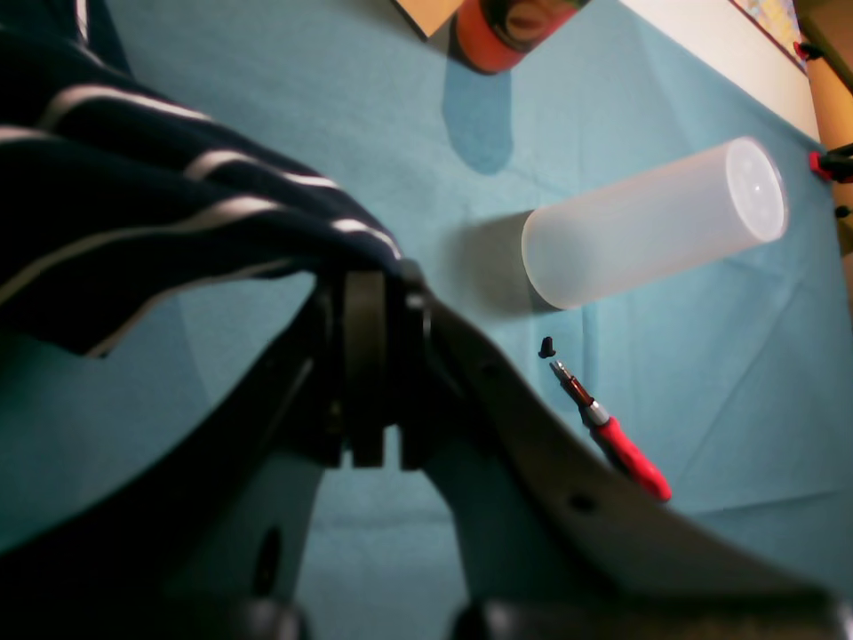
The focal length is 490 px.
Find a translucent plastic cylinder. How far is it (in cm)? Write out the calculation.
Position in the image: (649, 221)
Endpoints: (636, 175), (670, 275)
Apparent size = √((670 − 636)² + (275 − 175)²) = 106 px
True size ≈ 6.4 cm
Distance from the camera = focal length × true size ÷ apparent size = 490 × 6.4 ÷ 106 = 29.6 cm
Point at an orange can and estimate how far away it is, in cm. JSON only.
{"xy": [507, 27], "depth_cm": 32.7}
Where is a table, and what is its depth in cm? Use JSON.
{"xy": [703, 375], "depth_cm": 47.1}
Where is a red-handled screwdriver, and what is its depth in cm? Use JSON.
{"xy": [617, 438], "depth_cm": 37.0}
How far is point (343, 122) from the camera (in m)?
0.298
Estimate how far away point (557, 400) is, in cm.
35.7
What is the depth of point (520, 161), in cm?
37.7
